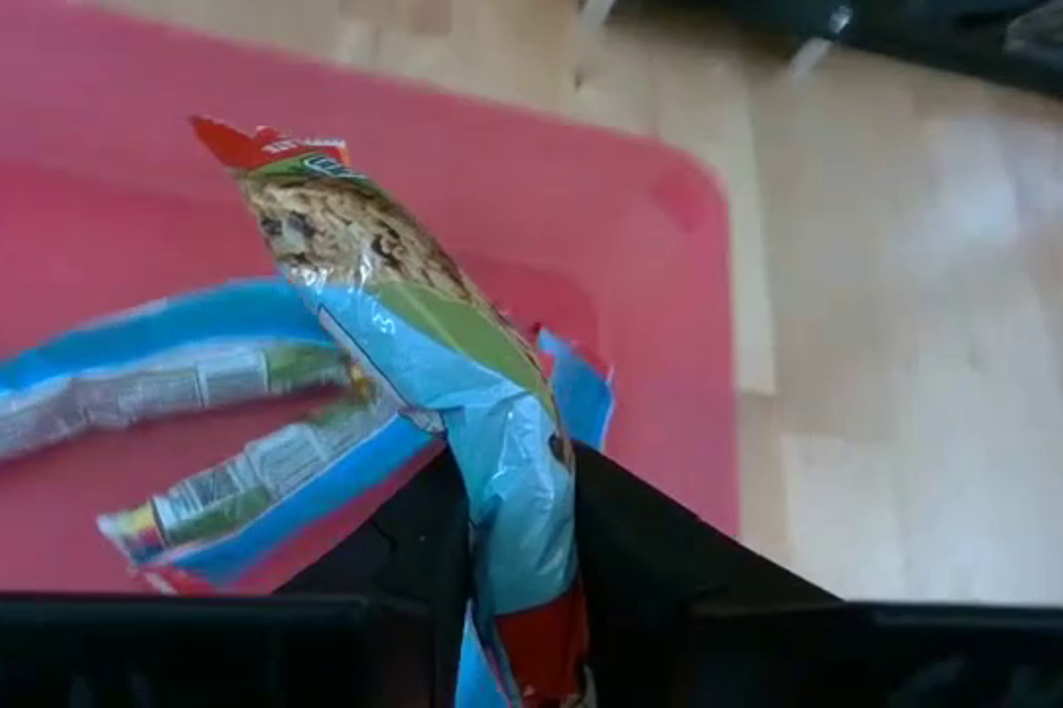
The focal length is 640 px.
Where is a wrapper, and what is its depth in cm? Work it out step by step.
Pixel: (390, 294)
Edge pixels: (310, 142), (586, 641)
Size in pixels = √((586 - 310)² + (641 - 142)²) = 570 px
True size ≈ 8.5 cm
Distance from the camera = focal length × true size / size in pixels = 640 × 8.5 / 570 = 9.5 cm
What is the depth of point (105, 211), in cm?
21.2
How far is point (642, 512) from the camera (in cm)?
7.7
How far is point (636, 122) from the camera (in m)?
0.29
